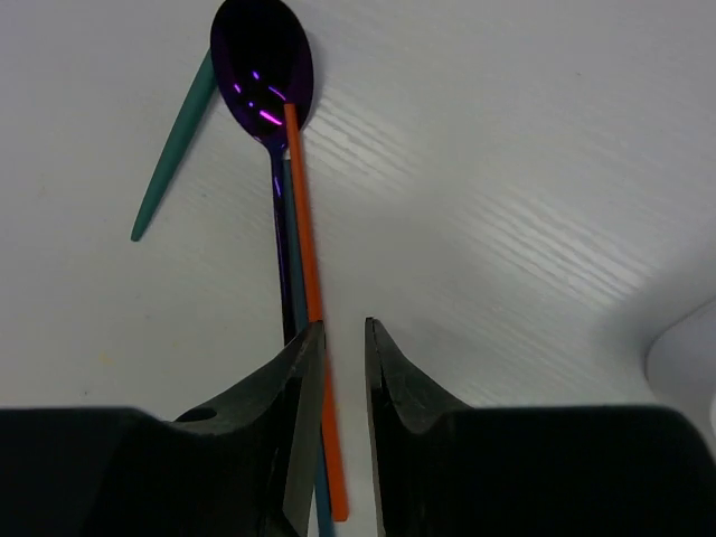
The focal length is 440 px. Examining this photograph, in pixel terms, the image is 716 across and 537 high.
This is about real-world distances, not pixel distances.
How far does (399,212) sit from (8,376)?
0.205 metres

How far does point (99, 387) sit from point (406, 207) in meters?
0.167

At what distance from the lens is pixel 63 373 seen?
21.0 cm

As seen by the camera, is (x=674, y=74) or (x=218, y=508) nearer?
(x=218, y=508)

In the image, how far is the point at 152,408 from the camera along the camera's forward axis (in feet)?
0.681

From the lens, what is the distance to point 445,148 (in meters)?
0.175

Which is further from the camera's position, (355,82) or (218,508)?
(355,82)

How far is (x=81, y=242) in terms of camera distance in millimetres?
198

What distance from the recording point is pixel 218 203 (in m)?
0.189

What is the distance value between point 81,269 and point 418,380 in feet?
0.586

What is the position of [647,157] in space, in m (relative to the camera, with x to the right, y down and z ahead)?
(0.110, -0.044, 0.168)

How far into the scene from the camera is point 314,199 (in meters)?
0.184

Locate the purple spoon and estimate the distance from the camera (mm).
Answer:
(263, 67), 163 mm

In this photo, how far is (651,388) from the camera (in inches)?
7.10

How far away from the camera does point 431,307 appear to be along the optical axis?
0.187 metres

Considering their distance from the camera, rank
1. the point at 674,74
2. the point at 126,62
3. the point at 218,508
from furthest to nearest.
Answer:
the point at 126,62, the point at 674,74, the point at 218,508

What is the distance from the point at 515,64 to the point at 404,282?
0.095 meters

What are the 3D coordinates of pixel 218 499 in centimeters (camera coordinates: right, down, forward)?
(-1.6, 2.5, 4.9)
